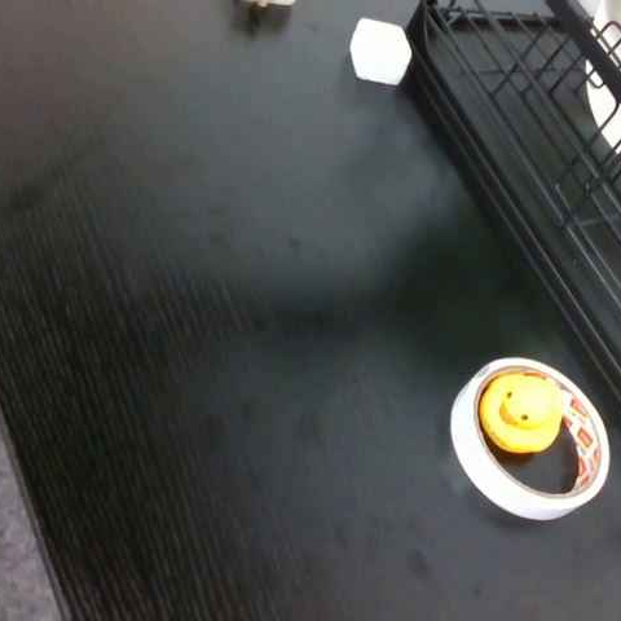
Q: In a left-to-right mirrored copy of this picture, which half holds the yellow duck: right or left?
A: left
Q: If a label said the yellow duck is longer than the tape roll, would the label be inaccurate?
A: yes
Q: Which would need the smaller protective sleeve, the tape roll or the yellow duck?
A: the yellow duck
